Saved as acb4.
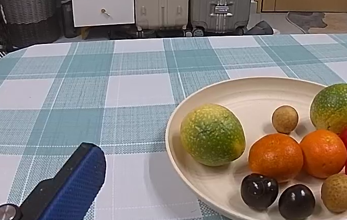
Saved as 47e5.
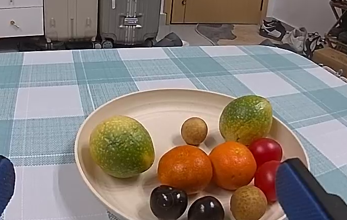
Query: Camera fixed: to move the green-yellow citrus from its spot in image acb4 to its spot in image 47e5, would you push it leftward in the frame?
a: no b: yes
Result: b: yes
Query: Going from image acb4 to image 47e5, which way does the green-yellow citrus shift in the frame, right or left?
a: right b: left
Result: b: left
